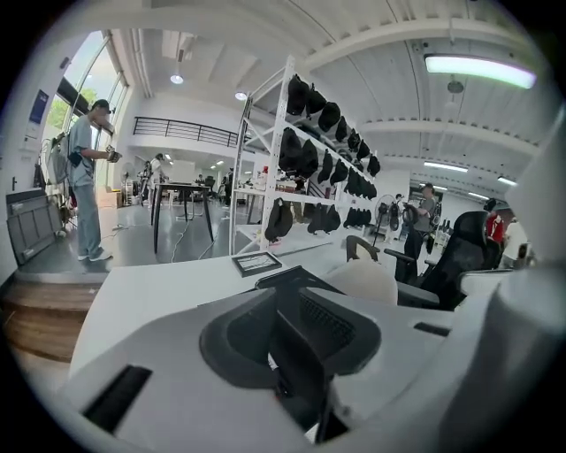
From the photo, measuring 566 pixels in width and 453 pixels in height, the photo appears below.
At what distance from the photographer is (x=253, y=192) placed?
863 mm

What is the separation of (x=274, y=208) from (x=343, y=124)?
100.3 centimetres

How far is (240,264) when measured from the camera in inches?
16.75

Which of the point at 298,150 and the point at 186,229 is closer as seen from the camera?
the point at 298,150

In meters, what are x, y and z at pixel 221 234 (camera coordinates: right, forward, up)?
(-1.045, 2.077, -0.166)

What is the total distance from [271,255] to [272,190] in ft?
1.234

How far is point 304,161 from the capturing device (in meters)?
0.765

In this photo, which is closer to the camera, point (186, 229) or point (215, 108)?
point (186, 229)

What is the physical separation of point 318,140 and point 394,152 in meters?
3.863

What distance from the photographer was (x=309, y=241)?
1.102 meters

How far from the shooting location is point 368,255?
140.8 cm

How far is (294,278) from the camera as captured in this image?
11.71 inches

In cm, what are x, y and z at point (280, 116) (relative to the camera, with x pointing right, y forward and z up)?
(-2.3, 63.9, 61.4)

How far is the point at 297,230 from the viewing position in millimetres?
1372

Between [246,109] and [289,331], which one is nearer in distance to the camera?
[289,331]

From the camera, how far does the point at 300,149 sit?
0.693m

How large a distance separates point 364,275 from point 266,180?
693 mm
